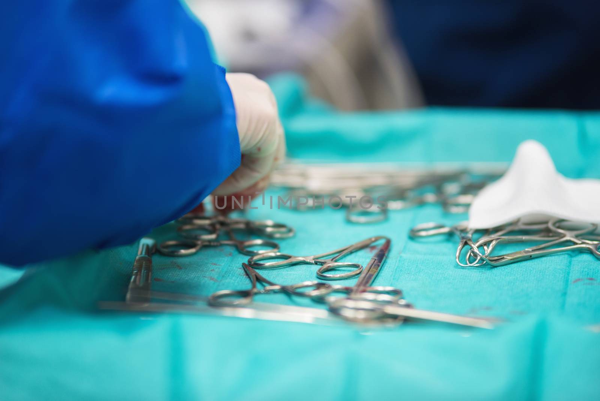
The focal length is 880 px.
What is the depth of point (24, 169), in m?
0.557
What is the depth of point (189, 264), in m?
0.698
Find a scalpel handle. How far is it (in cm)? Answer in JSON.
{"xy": [141, 273], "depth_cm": 66.1}
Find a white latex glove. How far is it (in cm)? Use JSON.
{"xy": [254, 136], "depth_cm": 71.0}
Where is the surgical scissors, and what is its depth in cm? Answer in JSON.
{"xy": [317, 260], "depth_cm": 69.1}
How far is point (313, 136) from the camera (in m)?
1.020
